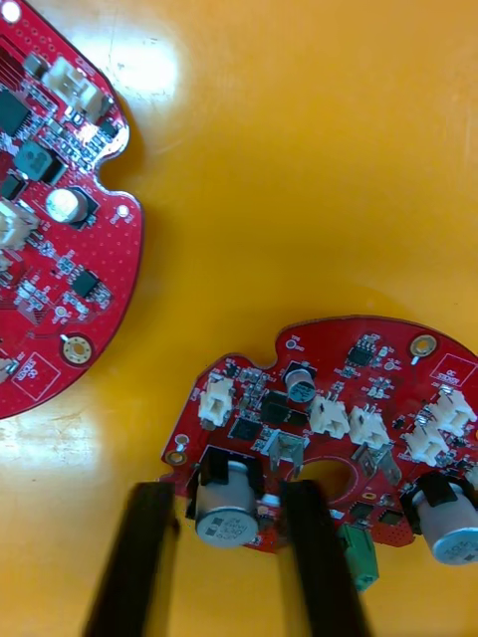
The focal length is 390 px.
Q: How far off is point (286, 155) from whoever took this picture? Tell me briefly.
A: That's 3.5 in.
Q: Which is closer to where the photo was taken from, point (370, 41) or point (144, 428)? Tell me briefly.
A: The closer one is point (370, 41).
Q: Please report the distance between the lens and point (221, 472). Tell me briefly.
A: 3.9 in from the camera.
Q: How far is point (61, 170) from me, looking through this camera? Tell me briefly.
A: Somewhere near 2.9 in.
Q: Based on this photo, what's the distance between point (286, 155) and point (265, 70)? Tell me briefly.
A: approx 0.7 in
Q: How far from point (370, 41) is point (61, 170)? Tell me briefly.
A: My estimate is 2.8 in.
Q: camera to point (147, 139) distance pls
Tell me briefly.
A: Maybe 3.4 in.
